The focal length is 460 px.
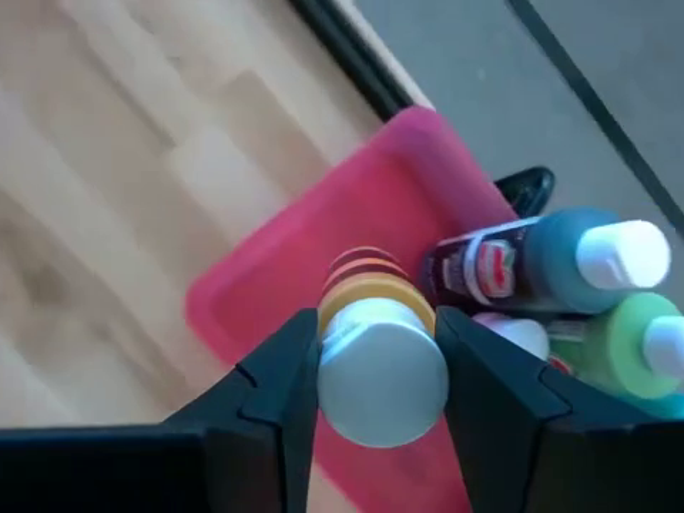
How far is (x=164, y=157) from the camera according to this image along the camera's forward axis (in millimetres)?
293

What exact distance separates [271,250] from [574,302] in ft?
0.600

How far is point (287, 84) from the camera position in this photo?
32.0cm

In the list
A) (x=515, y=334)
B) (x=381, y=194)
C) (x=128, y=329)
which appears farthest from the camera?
(x=381, y=194)

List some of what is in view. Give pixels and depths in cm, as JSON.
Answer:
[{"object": "yellow-striped paint bottle", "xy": [381, 342], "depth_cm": 9.0}]

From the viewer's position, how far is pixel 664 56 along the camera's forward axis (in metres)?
1.584

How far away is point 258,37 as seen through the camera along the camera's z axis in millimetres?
318

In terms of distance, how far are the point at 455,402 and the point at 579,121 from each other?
1615mm

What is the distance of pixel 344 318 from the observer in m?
0.101

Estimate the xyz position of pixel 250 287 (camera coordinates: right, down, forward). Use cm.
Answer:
(-5.9, 2.0, 30.0)

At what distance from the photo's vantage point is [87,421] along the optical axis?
266 millimetres

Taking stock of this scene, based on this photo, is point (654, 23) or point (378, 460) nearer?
point (378, 460)

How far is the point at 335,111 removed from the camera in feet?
1.075

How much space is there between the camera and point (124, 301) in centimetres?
27.8

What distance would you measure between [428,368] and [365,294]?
0.028m

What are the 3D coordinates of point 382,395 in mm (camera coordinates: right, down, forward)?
(8, 27, 91)

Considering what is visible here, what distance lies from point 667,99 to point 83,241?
1889 mm

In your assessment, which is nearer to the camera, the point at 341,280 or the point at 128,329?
the point at 341,280
